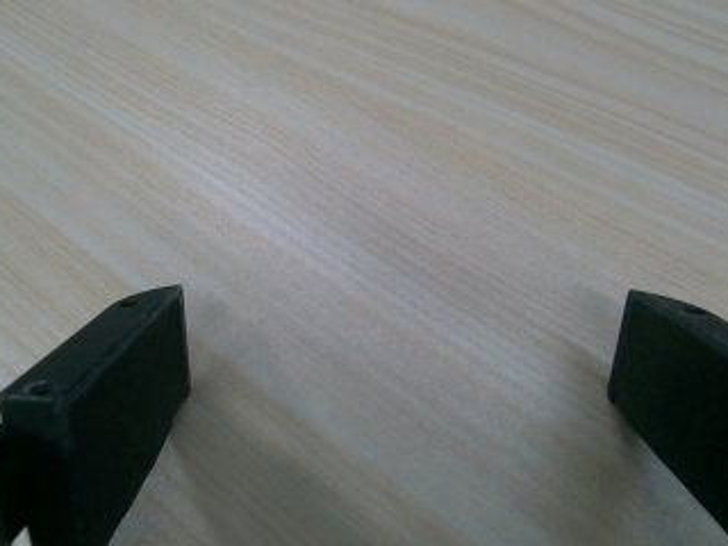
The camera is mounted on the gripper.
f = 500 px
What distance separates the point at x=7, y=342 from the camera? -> About 4.1 inches.
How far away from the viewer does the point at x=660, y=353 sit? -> About 3.0 inches.
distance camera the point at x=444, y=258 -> About 4.6 inches.
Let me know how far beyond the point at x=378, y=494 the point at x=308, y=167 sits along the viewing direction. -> About 1.4 inches.
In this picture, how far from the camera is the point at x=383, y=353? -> About 4.1 inches.
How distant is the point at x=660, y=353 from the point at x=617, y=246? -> About 1.9 inches.
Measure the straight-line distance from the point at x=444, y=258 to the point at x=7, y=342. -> About 3.9 inches.
